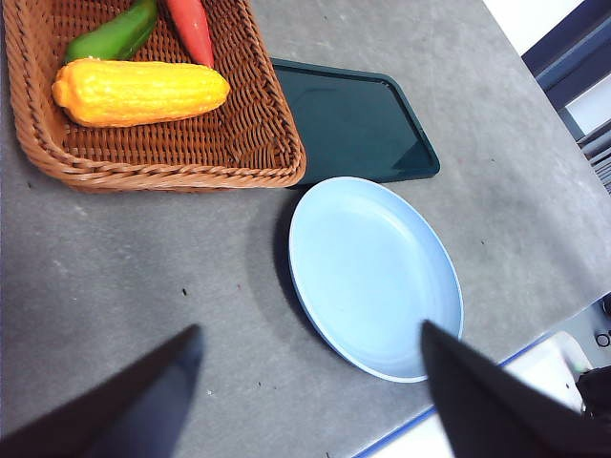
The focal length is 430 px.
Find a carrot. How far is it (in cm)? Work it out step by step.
Location: (191, 28)
Endpoints: (179, 37), (208, 27)
Size in pixels = sqrt((208 - 179)^2 + (37 - 27)^2) = 31 px
True size: about 2.8 cm
Distance = focal length * true size / size in pixels = 430 * 2.8 / 31 = 38.8 cm
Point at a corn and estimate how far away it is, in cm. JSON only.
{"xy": [140, 92], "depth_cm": 30.8}
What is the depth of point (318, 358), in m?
0.35
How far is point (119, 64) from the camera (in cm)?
30.3
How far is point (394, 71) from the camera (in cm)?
65.0
